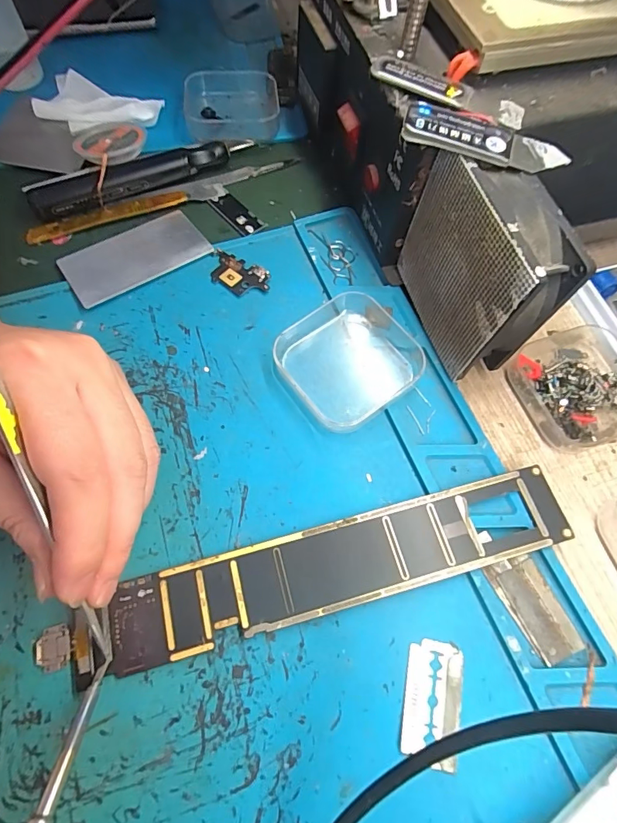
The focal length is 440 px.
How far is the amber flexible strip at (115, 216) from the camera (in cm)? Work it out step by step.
Opposite edges: (25, 240), (186, 194)
Real span: about 10.3 cm
Apparent span = sqrt((186 - 25)^2 + (240 - 194)^2) = 167 px
Depth = focal length * real span / apparent span = 440 * 10.3 / 167 = 27.1 cm
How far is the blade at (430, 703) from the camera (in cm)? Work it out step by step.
Opposite edges: (426, 638), (415, 752)
Real span: about 4.5 cm
Apparent span = sqrt((426 - 415)^2 + (752 - 638)^2) = 115 px
Depth = focal length * real span / apparent span = 440 * 4.5 / 115 = 17.2 cm
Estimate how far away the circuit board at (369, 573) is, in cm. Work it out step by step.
Opposite edges: (112, 634), (556, 498)
Real span: about 20.3 cm
Apparent span = sqrt((556 - 112)^2 + (634 - 498)^2) = 464 px
Depth = focal length * real span / apparent span = 440 * 20.3 / 464 = 19.2 cm
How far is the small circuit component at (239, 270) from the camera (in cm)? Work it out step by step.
Opposite edges: (215, 267), (269, 290)
Real span: about 3.4 cm
Apparent span = sqrt((269 - 215)^2 + (290 - 267)^2) = 59 px
Depth = focal length * real span / apparent span = 440 * 3.4 / 59 = 25.4 cm
